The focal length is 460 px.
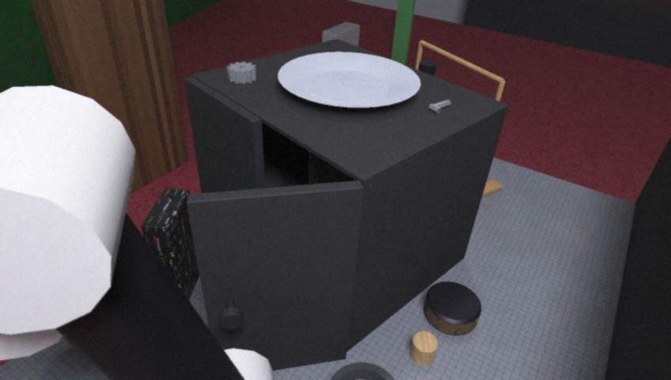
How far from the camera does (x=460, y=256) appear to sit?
819 millimetres

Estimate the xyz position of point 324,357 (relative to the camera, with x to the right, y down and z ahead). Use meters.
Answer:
(-0.016, 0.233, 0.639)

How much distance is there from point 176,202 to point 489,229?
59.0 cm

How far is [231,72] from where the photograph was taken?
2.217 ft

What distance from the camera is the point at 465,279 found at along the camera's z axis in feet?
2.604

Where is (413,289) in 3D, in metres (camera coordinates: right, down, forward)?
(0.124, 0.159, 0.734)

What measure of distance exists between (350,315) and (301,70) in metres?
0.368

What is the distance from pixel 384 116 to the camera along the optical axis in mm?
614

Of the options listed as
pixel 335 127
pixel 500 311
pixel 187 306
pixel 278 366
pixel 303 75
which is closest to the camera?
pixel 187 306

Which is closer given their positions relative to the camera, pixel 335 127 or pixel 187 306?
pixel 187 306

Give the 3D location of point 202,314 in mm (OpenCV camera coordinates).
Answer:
(-205, 192, 707)

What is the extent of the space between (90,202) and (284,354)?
44.9 centimetres

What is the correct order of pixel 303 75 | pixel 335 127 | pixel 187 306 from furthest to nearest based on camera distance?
pixel 303 75, pixel 335 127, pixel 187 306

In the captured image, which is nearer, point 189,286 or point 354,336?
point 354,336

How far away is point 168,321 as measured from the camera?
31.0 centimetres

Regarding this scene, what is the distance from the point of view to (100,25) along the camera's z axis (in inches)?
70.79

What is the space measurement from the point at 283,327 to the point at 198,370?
25.0 centimetres

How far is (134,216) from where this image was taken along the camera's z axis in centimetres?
208.3

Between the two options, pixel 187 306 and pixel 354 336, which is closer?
pixel 187 306

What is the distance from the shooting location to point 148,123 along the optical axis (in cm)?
215.6

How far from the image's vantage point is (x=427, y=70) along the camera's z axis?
30.88 inches

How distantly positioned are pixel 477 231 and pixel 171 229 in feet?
1.879

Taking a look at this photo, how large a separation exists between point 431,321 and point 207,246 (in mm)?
385
